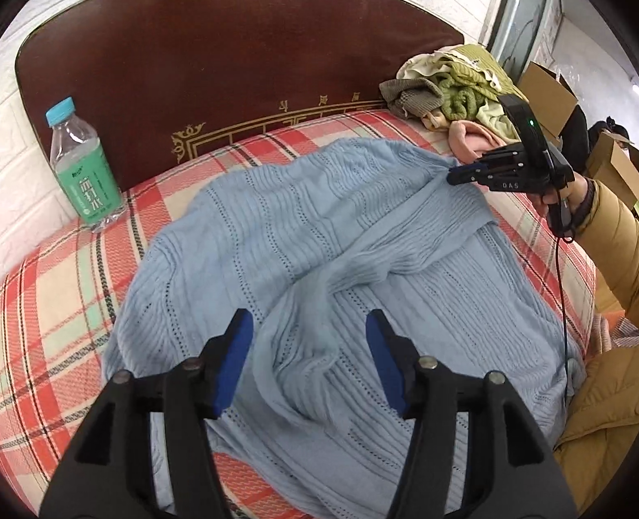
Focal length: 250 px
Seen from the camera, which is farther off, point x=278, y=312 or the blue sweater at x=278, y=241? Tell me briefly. The blue sweater at x=278, y=241 is deeper.
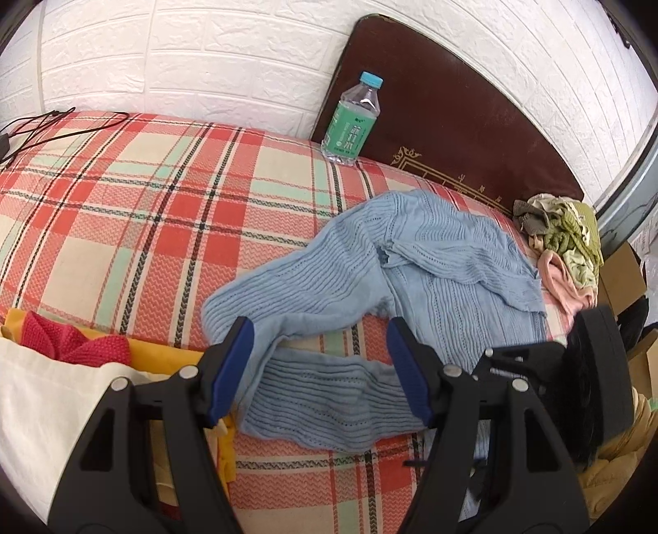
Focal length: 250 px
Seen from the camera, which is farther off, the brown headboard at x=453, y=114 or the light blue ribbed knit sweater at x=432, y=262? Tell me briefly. The brown headboard is deeper.
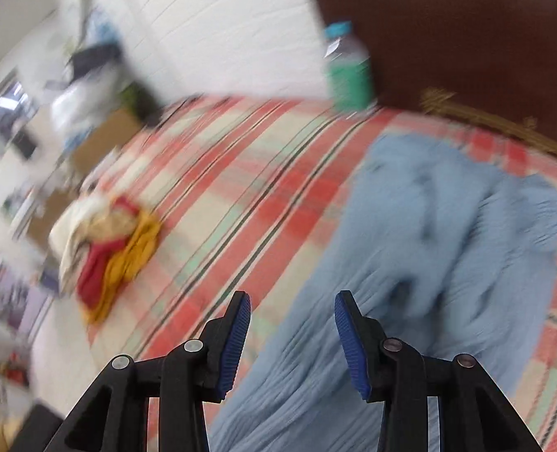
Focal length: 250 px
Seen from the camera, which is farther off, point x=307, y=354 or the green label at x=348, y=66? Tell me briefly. The green label at x=348, y=66 is deeper.
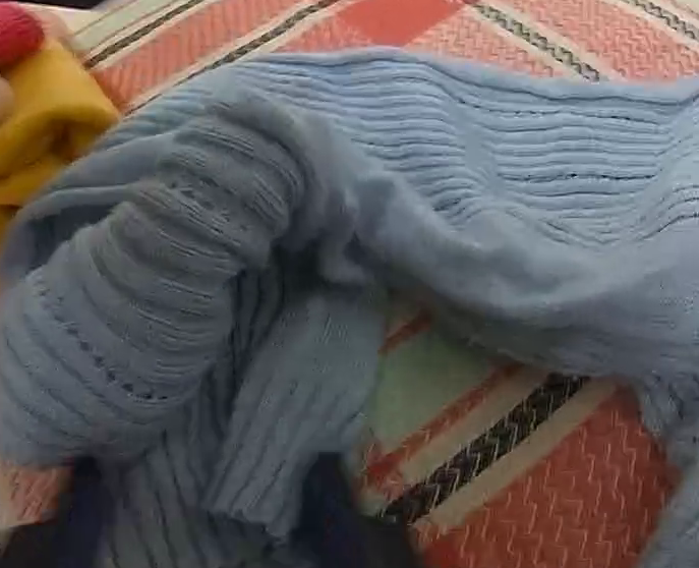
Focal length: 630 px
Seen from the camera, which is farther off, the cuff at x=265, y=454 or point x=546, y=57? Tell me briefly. Point x=546, y=57 is deeper.
